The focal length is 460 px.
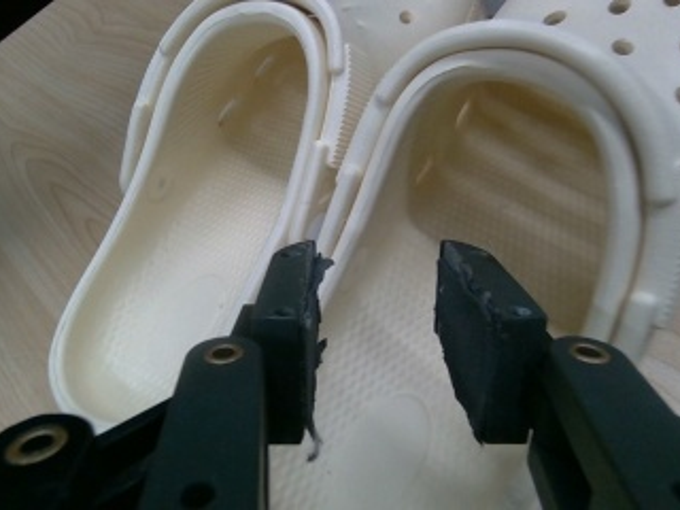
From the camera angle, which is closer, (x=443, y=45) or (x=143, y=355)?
(x=443, y=45)

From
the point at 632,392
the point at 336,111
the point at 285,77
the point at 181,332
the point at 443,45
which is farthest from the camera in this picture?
the point at 285,77

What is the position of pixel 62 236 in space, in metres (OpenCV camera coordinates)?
(-0.159, -0.010, 0.264)

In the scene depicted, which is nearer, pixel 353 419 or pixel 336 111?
pixel 336 111

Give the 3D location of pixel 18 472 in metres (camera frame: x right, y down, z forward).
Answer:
(-0.037, 0.025, 0.052)

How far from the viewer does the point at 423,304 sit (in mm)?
189

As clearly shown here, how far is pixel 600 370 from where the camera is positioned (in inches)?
2.56

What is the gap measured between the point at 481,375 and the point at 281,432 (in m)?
0.04

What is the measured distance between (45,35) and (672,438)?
0.49 m

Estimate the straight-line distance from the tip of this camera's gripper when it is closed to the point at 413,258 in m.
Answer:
0.09

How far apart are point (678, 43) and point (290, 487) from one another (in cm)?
19.9

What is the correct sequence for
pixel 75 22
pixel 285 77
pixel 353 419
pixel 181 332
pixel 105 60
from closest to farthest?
1. pixel 353 419
2. pixel 181 332
3. pixel 285 77
4. pixel 105 60
5. pixel 75 22

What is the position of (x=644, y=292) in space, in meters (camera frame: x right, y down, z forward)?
(0.076, 0.009, 0.114)

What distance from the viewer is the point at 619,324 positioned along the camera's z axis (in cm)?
11.9

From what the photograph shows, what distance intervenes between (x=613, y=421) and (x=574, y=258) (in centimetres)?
14.1

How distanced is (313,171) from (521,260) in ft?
0.32

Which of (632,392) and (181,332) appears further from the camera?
(181,332)

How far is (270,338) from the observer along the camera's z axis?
0.07 metres

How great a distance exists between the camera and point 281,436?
0.260 ft

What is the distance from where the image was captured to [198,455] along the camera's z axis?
5.2cm

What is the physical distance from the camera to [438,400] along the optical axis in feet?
0.56

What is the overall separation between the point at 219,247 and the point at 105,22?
28.2 cm

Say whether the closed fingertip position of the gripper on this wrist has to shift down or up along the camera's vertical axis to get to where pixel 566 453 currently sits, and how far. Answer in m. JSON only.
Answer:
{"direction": "down", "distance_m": 0.023}

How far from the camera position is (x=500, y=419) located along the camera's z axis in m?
0.08

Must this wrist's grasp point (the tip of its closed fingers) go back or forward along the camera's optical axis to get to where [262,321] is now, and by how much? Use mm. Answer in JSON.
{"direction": "back", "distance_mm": 38}

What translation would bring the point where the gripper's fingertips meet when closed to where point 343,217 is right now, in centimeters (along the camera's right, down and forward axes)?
(-0.8, -1.7, 2.4)

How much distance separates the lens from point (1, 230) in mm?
282
